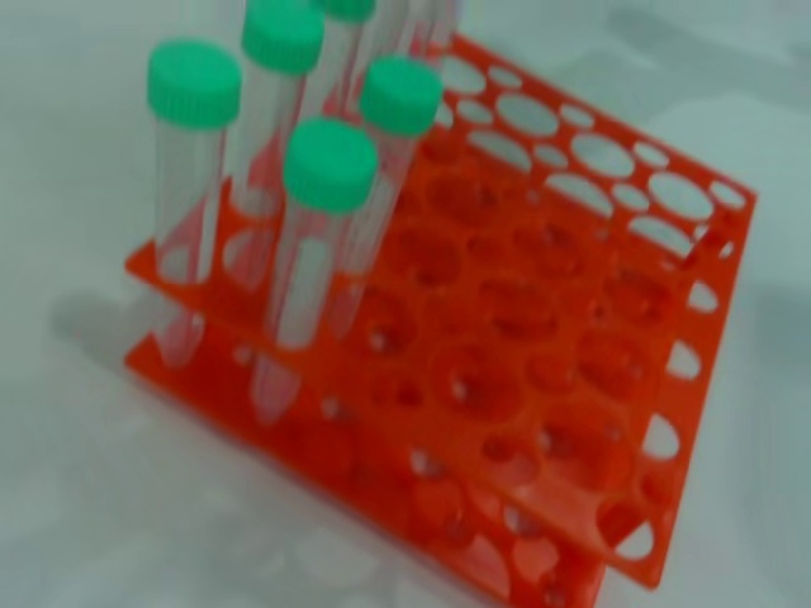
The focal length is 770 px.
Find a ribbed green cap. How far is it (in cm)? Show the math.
Location: (331, 164)
Opposite edges: (287, 155), (374, 176)
Size in pixels = sqrt((374 - 287)**2 + (176 - 155)**2) = 89 px
Real size ~ 1.8 cm
Depth = focal length * real size / size in pixels = 770 * 1.8 / 89 = 15.6 cm
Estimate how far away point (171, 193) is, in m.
0.18
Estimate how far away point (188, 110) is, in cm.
16.3
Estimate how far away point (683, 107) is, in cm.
46.6
